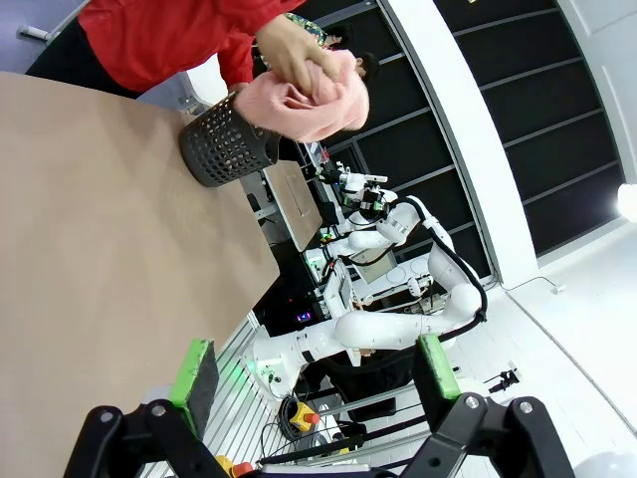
**Question:** Does the spot at pixel <203, 99> lie beyond 2 m of the camera? (Y/N)
**Answer:** N

**Question:** How far away does the spot at pixel <330, 225> sit from the point where this was shot? Use a full sentence.
**Answer:** The image puts the spot at pixel <330, 225> at a depth of 3.23 m.

**Question:** Can you see whether the spot at pixel <519, 167> or the spot at pixel <327, 326> is farther from the camera? Use a full sentence.
**Answer:** For the spot at pixel <519, 167> versus the spot at pixel <327, 326>, the deeper object is the spot at pixel <519, 167>.

**Question:** What's the range from the camera to the spot at pixel <513, 227>? Use a full sentence.
**Answer:** Along the camera's viewing axis, the spot at pixel <513, 227> is 4.24 m out.

